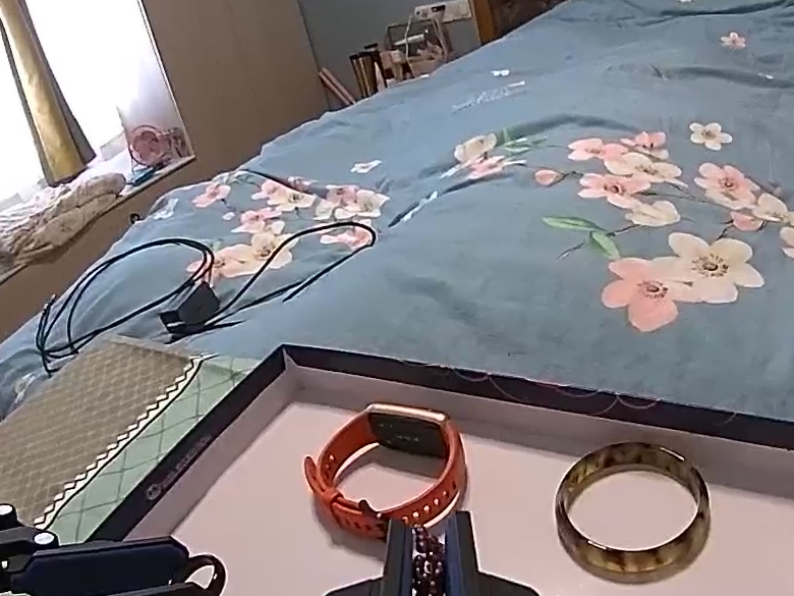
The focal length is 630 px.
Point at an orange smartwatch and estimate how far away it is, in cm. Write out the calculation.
Location: (428, 434)
Edge pixels: (332, 518), (453, 424)
Span in pixels = sqrt((453 - 332)**2 + (518 - 424)**2) = 153 px
True span ~ 6.6 cm
Distance from the camera = focal length * true span / span in pixels = 630 * 6.6 / 153 = 27.2 cm
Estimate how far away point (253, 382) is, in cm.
33.5
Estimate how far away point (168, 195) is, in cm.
112.2
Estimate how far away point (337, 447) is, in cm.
29.2
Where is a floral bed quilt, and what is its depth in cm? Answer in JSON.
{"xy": [767, 200], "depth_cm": 60.4}
